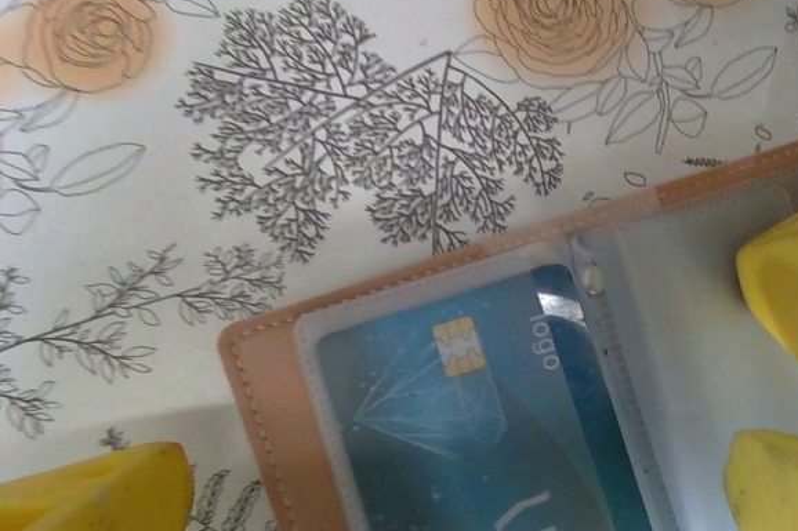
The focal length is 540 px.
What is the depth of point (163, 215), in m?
0.116
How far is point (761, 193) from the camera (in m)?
0.126
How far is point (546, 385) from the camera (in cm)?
11.0
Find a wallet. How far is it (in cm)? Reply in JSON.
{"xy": [504, 417], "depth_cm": 10.9}
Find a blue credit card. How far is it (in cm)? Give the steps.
Location: (492, 472)
Opposite edges: (363, 508), (619, 427)
Size in pixels = sqrt((619 - 363)^2 + (508 - 427)^2) = 269 px
Real size: about 5.5 cm
Depth = focal length * real size / size in pixels = 540 * 5.5 / 269 = 11.0 cm
